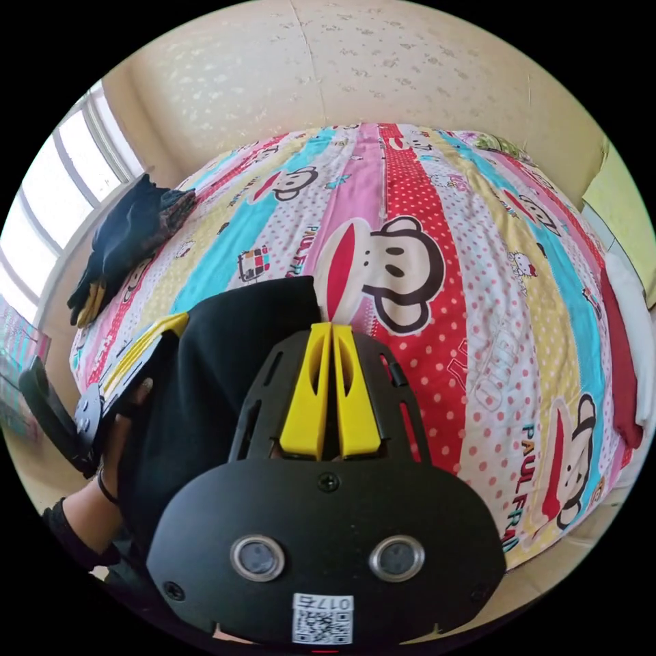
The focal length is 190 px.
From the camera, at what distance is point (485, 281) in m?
0.166

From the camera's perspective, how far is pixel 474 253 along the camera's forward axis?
0.602 feet

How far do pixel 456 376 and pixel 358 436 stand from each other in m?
0.120

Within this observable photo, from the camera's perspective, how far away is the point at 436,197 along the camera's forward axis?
23.8 centimetres

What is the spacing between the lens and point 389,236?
214 mm

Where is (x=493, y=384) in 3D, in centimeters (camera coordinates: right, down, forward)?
(14.1, 4.2, 12.3)

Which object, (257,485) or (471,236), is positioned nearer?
(257,485)

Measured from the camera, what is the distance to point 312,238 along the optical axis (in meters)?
0.244

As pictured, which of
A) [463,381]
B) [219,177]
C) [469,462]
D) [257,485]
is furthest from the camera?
[219,177]

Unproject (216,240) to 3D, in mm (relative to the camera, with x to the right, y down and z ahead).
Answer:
(-196, -166, 281)

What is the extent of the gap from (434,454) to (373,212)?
0.296 metres

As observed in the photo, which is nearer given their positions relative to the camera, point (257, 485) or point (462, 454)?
point (257, 485)

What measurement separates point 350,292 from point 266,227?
19.8 centimetres

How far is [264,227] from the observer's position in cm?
27.5

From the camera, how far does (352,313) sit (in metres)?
0.179

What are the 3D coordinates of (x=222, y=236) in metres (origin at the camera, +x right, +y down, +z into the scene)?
(-0.188, -0.174, 0.284)

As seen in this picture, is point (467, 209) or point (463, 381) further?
point (467, 209)

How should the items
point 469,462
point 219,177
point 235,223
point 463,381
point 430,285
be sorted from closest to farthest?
point 469,462, point 463,381, point 430,285, point 235,223, point 219,177

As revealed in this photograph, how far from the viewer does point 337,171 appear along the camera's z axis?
332 millimetres

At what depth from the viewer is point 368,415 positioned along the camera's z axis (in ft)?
0.223

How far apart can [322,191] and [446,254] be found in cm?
25.3

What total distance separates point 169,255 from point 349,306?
40.5cm

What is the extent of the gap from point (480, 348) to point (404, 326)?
0.247ft
